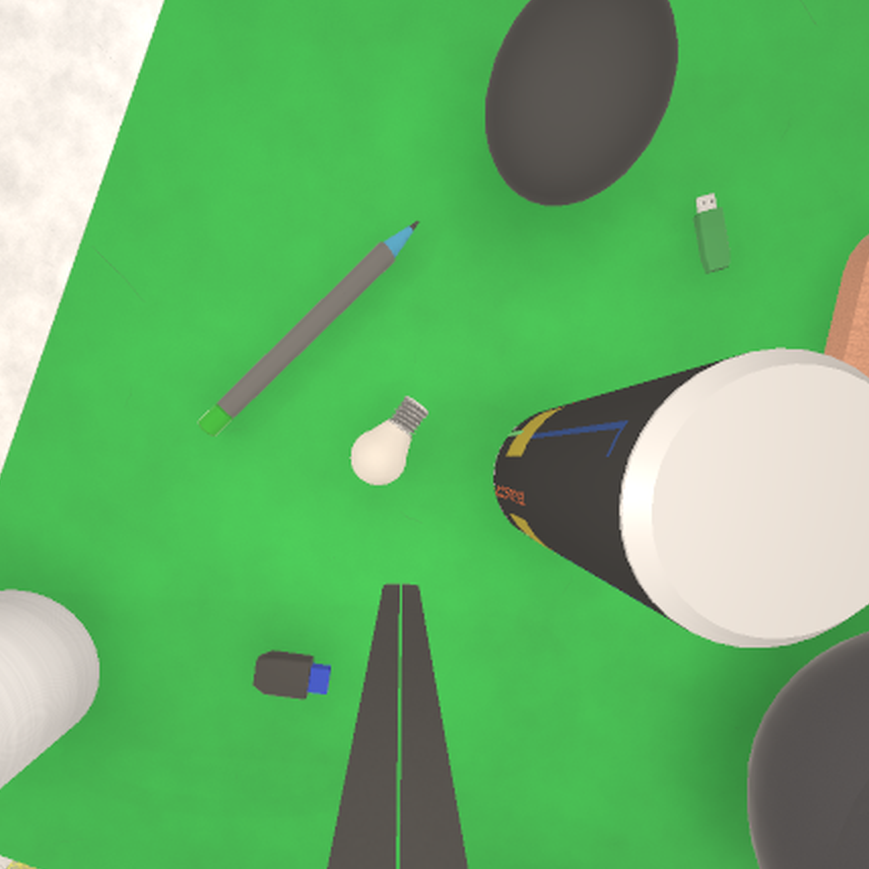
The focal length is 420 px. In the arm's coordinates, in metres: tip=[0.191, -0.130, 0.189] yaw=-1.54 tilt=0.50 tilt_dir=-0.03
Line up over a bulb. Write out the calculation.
Bulb: pixel (386, 445)
Going straight down, the gripper lands at: (395, 534)
Offset right in the picture ≈ -0.005 m
Offset up in the picture ≈ 0.043 m
Picture right, in the arm's axes = (cos(yaw), sin(yaw)) = (cos(-1.54), sin(-1.54)) = (0.031, -1.000)
Picture up, in the arm's axes = (-sin(yaw), cos(yaw)) = (1.000, 0.031)
Move = offset right × picture right + offset up × picture up = -0.005 × (0.031, -1.000) + 0.043 × (1.000, 0.031) = (0.043, 0.006) m
Target = tip + move = (0.191, -0.130) + (0.043, 0.006) = (0.234, -0.124) m
Length of the move = √(0.043² + 0.006²) = 0.043 m
Lined up before moving (within 0.02 m)? 0.043 ≥ 0.02, so no
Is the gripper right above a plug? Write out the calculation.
Plug: pixel (291, 675)
Going straight down, the gripper lands at: (395, 534)
Offset right in the picture ≈ -0.051 m
Offset up in the picture ≈ -0.067 m
Picture right, in the arm's axes = (cos(yaw), sin(yaw)) = (cos(-1.54), sin(-1.54)) = (0.031, -1.000)
Picture up, in the arm's axes = (-sin(yaw), cos(yaw)) = (1.000, 0.031)
Move = offset right × picture right + offset up × picture up = -0.051 × (0.031, -1.000) + (-0.067) × (1.000, 0.031) = (-0.069, 0.049) m
Target = tip + move = (0.191, -0.130) + (-0.069, 0.049) = (0.122, -0.081) m
Length of the move = √((-0.069)² + 0.049²) = 0.085 m
Lined up (within 0.02 m)? 0.085 ≥ 0.02, so no
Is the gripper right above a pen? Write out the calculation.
Pen: pixel (303, 333)
Going straight down, the gripper lands at: (395, 534)
Offset right in the picture ≈ -0.043 m
Offset up in the picture ≈ 0.093 m
Picture right, in the arm's axes = (cos(yaw), sin(yaw)) = (cos(-1.54), sin(-1.54)) = (0.031, -1.000)
Picture up, in the arm's axes = (-sin(yaw), cos(yaw)) = (1.000, 0.031)
Move = offset right × picture right + offset up × picture up = -0.043 × (0.031, -1.000) + 0.093 × (1.000, 0.031) = (0.092, 0.046) m
Target = tip + move = (0.191, -0.130) + (0.092, 0.046) = (0.283, -0.084) m
Length of the move = √(0.092² + 0.046²) = 0.103 m
Lined up (within 0.02 m)? 0.103 ≥ 0.02, so no
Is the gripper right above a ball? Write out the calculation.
Ball: pixel (581, 82)
Going straight down, the gripper lands at: (395, 534)
Offset right in the picture ≈ 0.058 m
Offset up in the picture ≈ 0.159 m
Picture right, in the arm's axes = (cos(yaw), sin(yaw)) = (cos(-1.54), sin(-1.54)) = (0.031, -1.000)
Picture up, in the arm's axes = (-sin(yaw), cos(yaw)) = (1.000, 0.031)
Move = offset right × picture right + offset up × picture up = 0.058 × (0.031, -1.000) + 0.159 × (1.000, 0.031) = (0.161, -0.053) m
Target = tip + move = (0.191, -0.130) + (0.161, -0.053) = (0.352, -0.183) m
Length of the move = √(0.161² + (-0.053)²) = 0.169 m
Lined up (within 0.02 m)? 0.169 ≥ 0.02, so no
